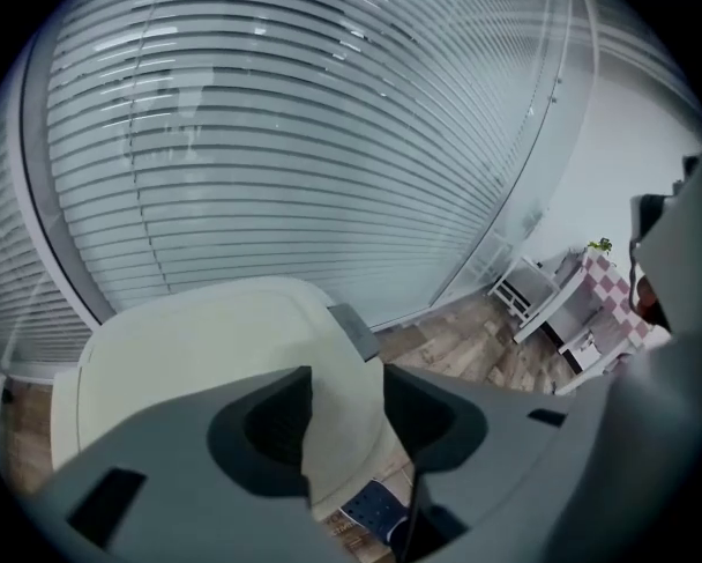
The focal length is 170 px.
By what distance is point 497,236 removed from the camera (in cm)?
67.5

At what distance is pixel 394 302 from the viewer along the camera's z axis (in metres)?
0.68

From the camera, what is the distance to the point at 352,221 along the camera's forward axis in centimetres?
31.7

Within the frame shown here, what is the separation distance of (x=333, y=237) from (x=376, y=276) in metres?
0.21

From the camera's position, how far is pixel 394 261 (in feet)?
1.57

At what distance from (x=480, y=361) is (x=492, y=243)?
2.559 ft

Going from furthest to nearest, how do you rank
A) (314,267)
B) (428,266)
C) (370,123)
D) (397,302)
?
(397,302) > (428,266) > (314,267) > (370,123)

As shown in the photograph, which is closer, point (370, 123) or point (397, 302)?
point (370, 123)

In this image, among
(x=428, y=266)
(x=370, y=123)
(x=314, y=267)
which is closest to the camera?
(x=370, y=123)

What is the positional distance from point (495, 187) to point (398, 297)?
1.728 ft

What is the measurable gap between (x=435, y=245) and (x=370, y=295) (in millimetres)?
265

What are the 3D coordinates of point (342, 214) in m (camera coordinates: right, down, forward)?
(-0.015, -0.119, 0.297)

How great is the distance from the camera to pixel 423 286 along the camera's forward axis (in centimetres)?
70.3

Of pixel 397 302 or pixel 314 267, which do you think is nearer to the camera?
pixel 314 267

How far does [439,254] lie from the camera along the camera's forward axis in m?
0.58

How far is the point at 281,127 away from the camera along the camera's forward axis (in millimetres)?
163

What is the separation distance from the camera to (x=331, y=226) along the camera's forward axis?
0.30 metres

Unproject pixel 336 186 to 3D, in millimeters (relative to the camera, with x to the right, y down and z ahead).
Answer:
(-22, -149, 255)

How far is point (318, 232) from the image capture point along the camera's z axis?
300 millimetres

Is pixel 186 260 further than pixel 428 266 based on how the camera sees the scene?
No

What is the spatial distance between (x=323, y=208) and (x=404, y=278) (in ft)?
1.28

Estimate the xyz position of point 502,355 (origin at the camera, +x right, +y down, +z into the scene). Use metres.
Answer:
(1.202, 0.578, 1.065)

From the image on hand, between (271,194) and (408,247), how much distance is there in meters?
0.36
